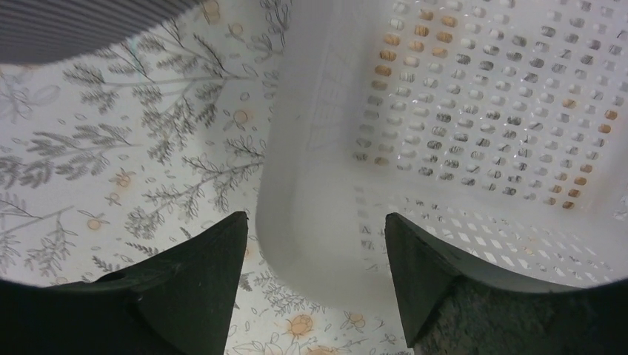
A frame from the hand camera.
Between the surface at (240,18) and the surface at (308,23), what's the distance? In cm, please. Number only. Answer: 4.3
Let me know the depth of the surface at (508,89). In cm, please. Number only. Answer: 21.5
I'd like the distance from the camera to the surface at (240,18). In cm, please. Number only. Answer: 20.0
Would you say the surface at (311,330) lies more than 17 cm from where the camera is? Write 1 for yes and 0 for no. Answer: 1
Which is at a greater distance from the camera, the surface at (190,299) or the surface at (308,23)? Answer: surface at (308,23)
